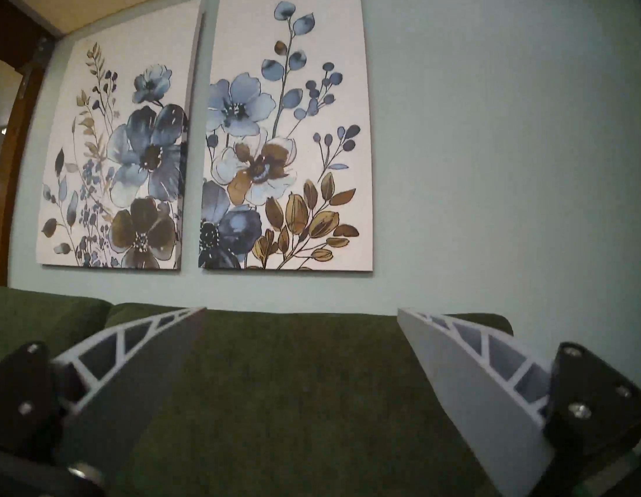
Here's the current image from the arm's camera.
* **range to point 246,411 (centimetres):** 53.4
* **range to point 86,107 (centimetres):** 109.0
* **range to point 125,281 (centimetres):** 104.6
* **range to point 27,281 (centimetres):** 111.1
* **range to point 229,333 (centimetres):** 62.5
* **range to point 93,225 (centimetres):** 105.1
